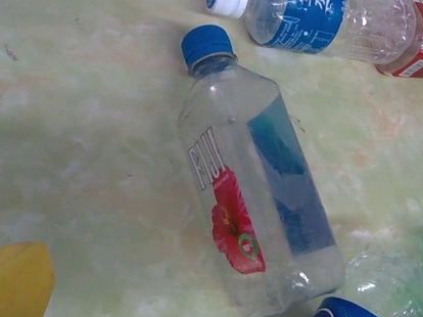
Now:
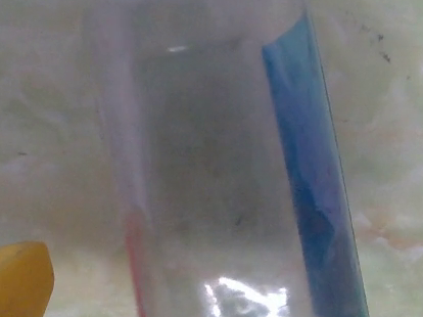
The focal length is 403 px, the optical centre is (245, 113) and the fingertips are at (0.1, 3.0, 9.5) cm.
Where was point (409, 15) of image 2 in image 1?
[309, 111]
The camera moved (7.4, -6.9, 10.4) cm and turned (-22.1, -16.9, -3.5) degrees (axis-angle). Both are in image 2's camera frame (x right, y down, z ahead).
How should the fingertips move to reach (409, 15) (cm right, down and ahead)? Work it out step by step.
In image 1: (309, 111)
Lens distortion: small
Without the rotation = (309, 111) rotated by (22.1, 16.9, 3.5) degrees = (459, -54)
Disparity in y = -54 - 15 = -69 px
Pixels from centre = -54 - 113 = -167 px
Depth = (focal length · move down - pixels from centre · move ahead) / disparity = (403 · (-6.9) - (-167) · 10.4) / (-69) = (-2780.7 - (-1736.8)) / (-69) = -1043.9 / (-69) = 15.1 cm
Right of the camera = (x - centre x) · depth / focal length = (409 - 245) · 15.1 / 403 = 6.1 cm
Down from the camera = (y - centre y) · depth / focal length = (15 - 113) · 15.1 / 403 = -3.7 cm
Offset = (right, down, depth) - fingertips = (6.1, -3.7, 15.1) - (0.1, 3.0, 9.5) = (6.0, -6.7, 5.6) cm
Between the fingers? no
